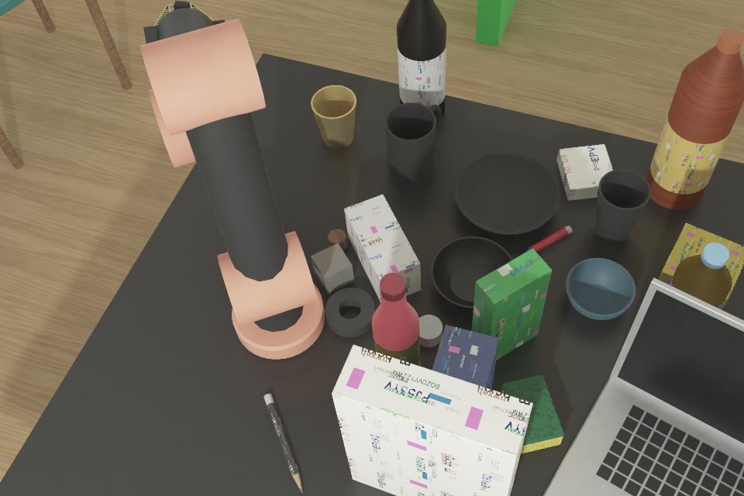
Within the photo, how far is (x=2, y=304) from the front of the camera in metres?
2.078

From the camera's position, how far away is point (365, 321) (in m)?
1.210

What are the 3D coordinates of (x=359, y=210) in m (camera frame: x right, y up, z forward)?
(-0.019, 0.055, 1.249)

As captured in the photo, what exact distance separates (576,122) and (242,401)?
144.3 centimetres

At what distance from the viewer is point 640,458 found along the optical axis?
42.65 inches

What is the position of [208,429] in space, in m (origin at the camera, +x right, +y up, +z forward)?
(-0.222, -0.247, 1.154)

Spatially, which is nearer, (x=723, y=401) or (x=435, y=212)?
(x=723, y=401)

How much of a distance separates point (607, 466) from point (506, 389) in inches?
6.21

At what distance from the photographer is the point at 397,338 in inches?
41.36

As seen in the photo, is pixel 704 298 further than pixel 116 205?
No

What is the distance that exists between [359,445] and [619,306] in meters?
0.455

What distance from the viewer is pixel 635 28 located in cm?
247.3

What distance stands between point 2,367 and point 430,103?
1241 mm

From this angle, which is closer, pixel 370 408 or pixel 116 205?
pixel 370 408

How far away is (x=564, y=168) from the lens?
4.352ft

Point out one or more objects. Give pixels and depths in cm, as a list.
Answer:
- cylinder (430, 330): 118.9 cm

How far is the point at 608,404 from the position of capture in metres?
1.127

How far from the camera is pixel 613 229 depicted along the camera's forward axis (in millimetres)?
1242
